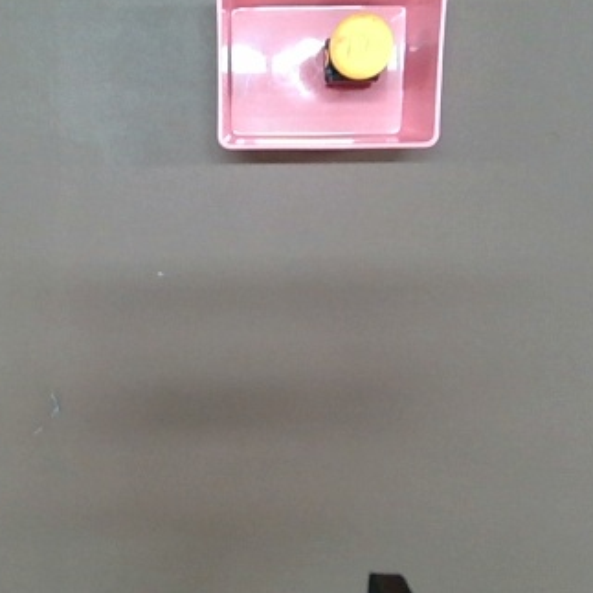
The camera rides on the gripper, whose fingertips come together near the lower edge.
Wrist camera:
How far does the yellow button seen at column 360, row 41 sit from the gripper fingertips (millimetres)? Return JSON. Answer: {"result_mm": 379}
